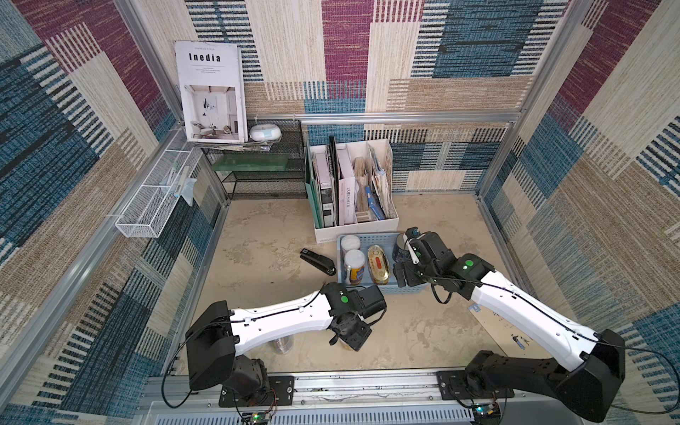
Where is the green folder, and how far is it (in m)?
(313, 190), 0.867 m
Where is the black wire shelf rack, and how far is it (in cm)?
(281, 170), 96.2 cm
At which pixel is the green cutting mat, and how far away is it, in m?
(228, 162), 0.994 m
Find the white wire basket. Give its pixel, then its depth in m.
(143, 216), 0.711 m
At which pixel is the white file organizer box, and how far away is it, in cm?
(355, 184), 95.8 cm
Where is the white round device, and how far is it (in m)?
(259, 132), 0.897 m
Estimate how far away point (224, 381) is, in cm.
45.0
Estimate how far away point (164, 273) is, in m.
0.856
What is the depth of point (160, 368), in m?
0.827
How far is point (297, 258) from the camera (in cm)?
102.6
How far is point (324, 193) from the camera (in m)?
0.950
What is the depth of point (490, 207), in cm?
121.4
